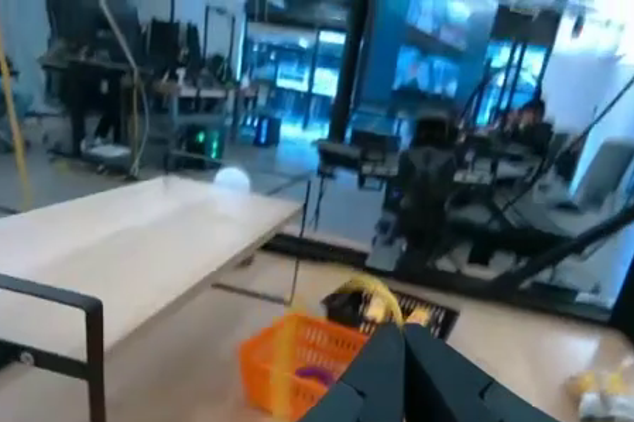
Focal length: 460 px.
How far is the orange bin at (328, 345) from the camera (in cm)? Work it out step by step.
True size ≈ 12.2 cm
Opposite edges: (250, 401), (330, 322)
Apparent size = √((330 - 250)² + (401 - 322)²) = 112 px
Distance from the camera = focal length × true size / apparent size = 460 × 12.2 / 112 = 50.1 cm
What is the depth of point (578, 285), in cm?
87.8
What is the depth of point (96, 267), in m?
0.34
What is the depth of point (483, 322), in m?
0.71
